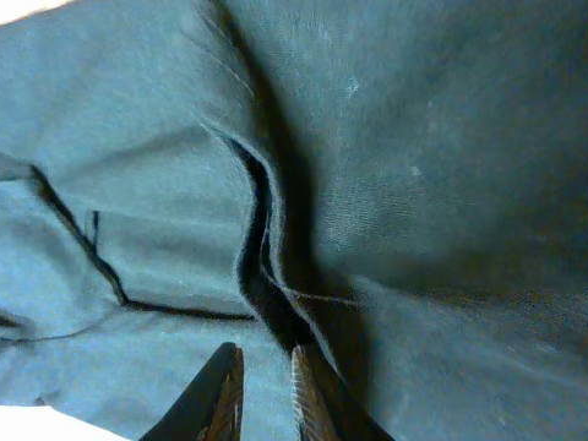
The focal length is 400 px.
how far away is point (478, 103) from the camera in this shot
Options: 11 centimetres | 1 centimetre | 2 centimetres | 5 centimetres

11 centimetres

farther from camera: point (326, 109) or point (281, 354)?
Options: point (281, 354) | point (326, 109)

point (281, 354)

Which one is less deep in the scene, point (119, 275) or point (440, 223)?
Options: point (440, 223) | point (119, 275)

point (440, 223)

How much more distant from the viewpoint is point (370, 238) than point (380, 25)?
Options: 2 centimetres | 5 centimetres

2 centimetres

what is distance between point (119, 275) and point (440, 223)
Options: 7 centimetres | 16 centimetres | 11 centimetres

16 centimetres

